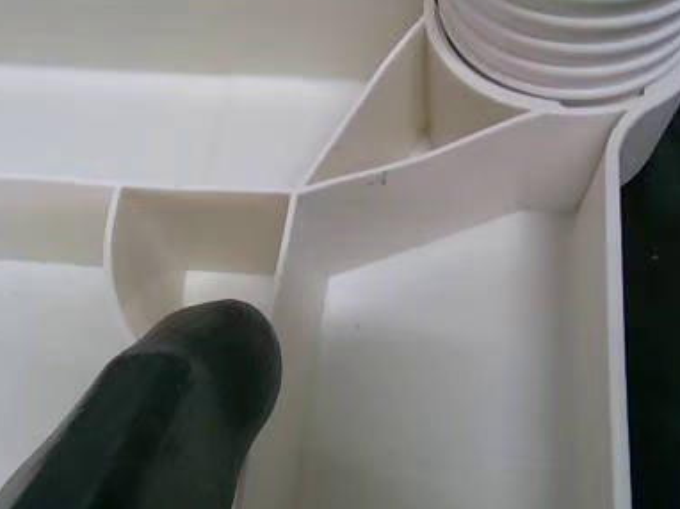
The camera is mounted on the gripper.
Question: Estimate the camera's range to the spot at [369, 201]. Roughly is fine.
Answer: 155 millimeters.

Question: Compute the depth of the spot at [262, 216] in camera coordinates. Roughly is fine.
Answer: 155 millimeters.

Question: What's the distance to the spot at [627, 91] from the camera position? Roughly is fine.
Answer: 133 millimeters.

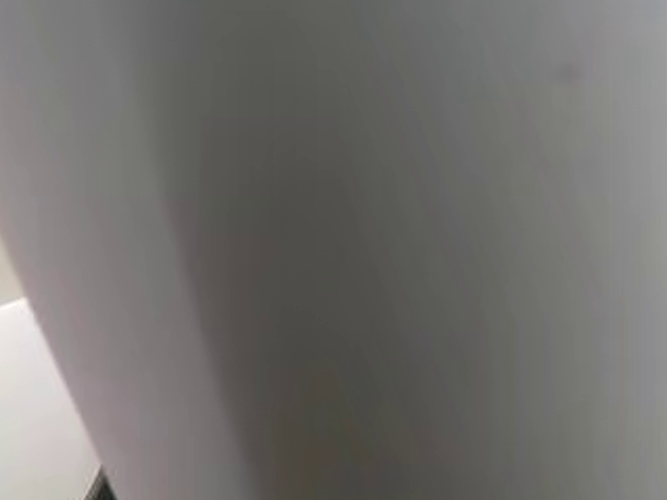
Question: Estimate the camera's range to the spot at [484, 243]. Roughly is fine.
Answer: 55 millimeters.

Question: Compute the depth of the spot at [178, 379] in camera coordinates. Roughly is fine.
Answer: 60 millimeters.

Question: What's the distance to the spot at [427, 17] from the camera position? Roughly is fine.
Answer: 50 millimeters.

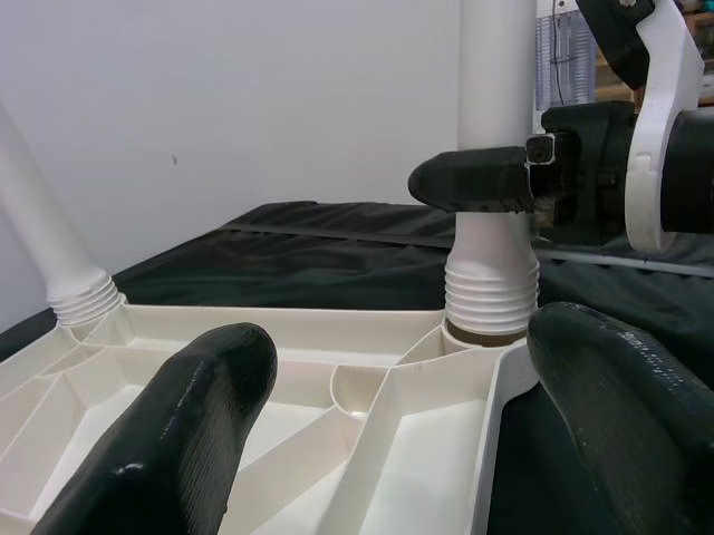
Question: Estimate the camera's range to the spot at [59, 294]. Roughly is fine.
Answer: 342 millimeters.

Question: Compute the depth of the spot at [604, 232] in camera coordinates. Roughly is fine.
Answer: 188 millimeters.

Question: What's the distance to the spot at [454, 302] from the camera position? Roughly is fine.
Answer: 268 millimeters.

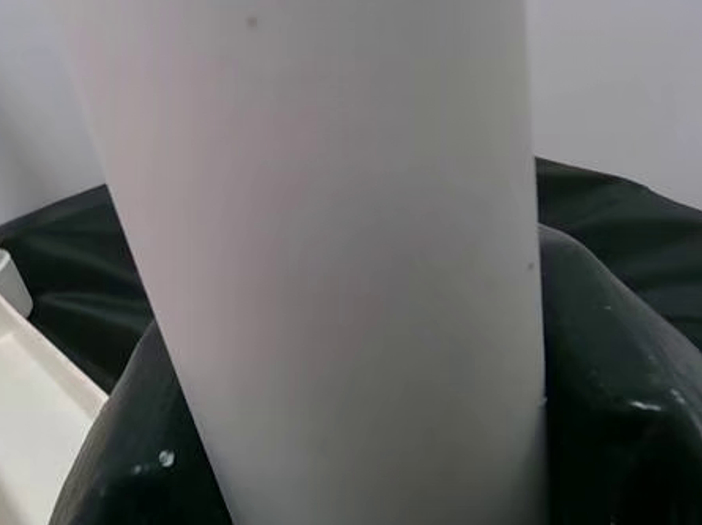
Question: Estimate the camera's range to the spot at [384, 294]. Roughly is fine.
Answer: 53 millimeters.

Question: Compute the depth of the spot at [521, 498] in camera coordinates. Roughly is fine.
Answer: 64 millimeters.

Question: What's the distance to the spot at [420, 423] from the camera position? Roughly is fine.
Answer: 57 millimeters.

